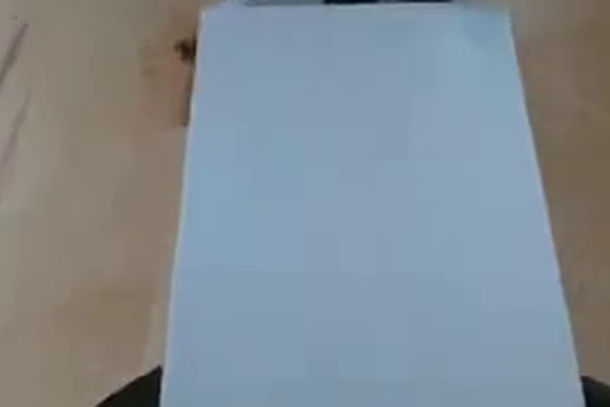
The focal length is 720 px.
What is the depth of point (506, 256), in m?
0.087
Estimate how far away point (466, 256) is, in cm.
8.7
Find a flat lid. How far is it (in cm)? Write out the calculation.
Location: (368, 259)
Endpoints: (168, 341), (573, 341)
Size in pixels = 573 - 168 = 405 px
Physical size ~ 4.7 cm
Distance = focal length * physical size / size in pixels = 720 * 4.7 / 405 = 8.4 cm
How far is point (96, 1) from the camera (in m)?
0.196
